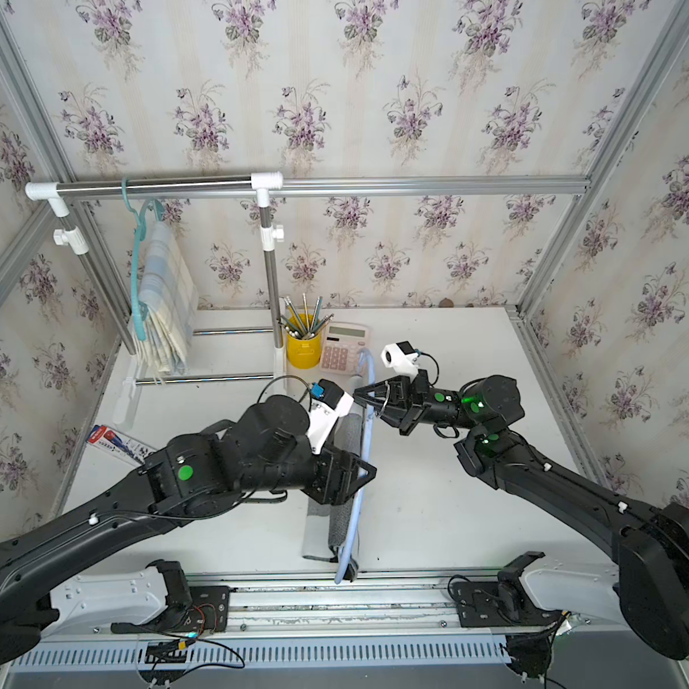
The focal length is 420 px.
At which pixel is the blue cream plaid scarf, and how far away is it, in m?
(169, 304), 0.849 m
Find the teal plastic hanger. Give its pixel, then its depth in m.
(142, 309), 0.775 m
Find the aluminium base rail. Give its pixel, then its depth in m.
(343, 619), 0.736 m
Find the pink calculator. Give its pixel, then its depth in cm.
(341, 342), 112.1 cm
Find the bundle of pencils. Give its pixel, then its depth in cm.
(304, 323), 106.9 cm
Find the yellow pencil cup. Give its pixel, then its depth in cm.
(301, 353), 103.5 cm
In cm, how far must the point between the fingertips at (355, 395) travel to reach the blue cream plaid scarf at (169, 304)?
44.3
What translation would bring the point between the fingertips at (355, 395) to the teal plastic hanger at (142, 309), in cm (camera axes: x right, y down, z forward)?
-37.9, -14.4, 13.6
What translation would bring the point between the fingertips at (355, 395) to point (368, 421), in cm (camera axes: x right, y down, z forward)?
1.8, 3.4, -2.3
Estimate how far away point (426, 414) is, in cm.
62.5
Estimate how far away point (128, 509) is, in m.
0.412
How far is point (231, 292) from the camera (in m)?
1.226
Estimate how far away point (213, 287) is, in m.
1.219
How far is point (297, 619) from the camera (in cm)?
73.9
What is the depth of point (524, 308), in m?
1.257
